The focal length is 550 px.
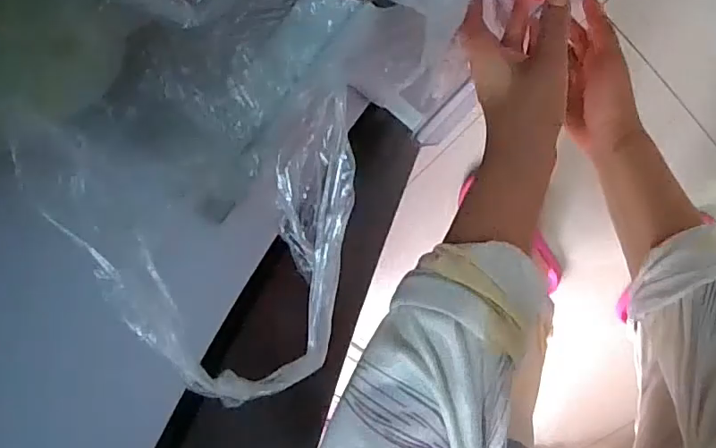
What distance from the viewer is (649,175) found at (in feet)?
1.173

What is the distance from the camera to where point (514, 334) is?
30.0cm

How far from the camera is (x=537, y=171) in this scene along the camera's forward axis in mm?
317

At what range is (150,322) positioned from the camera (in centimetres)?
17.9

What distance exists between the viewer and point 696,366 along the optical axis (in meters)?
0.305

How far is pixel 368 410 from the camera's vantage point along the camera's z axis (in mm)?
275

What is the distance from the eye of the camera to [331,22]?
23.5 centimetres

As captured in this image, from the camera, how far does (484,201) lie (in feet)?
1.067
